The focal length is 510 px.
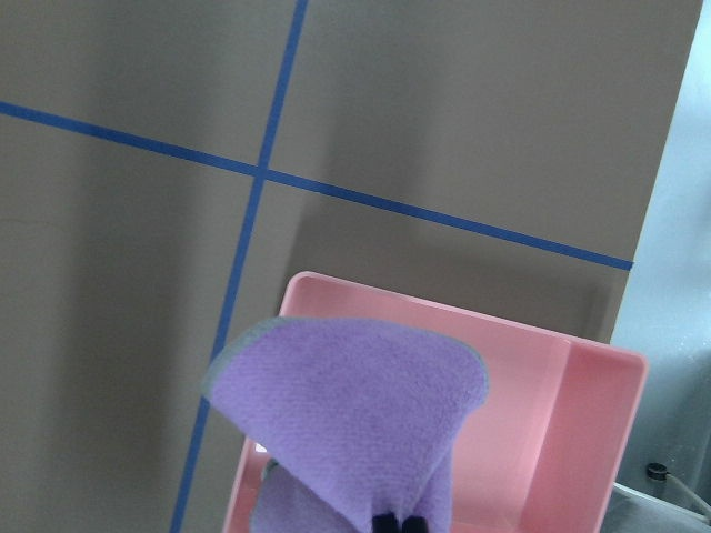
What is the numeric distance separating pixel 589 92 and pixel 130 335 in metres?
0.504

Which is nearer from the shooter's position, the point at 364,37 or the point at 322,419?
the point at 322,419

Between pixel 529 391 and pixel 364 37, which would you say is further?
pixel 529 391

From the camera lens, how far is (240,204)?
482 millimetres

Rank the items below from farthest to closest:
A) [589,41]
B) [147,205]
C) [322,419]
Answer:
[589,41]
[147,205]
[322,419]

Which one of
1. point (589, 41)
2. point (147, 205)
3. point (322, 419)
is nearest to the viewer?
point (322, 419)

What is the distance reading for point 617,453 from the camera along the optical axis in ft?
1.420

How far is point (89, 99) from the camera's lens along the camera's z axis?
1.485ft

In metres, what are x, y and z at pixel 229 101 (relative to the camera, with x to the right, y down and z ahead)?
(-0.118, -0.151, 0.474)

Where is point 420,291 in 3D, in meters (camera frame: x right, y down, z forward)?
(0.064, 0.027, 0.516)

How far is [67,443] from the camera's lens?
1.604 feet

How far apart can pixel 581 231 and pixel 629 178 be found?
72mm

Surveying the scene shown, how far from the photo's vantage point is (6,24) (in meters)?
0.437

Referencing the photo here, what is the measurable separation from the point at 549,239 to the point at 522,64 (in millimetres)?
174

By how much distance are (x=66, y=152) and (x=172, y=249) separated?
123 millimetres

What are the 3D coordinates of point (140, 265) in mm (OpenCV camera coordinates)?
(-202, 1, 480)

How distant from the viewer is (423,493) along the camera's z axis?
179 millimetres

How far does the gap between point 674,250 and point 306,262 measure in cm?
108.8

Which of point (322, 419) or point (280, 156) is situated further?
point (280, 156)

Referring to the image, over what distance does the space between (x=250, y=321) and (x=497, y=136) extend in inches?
11.86

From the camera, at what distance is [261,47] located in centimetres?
47.5

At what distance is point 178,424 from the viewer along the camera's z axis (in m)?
0.505

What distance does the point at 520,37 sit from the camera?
1.642 feet
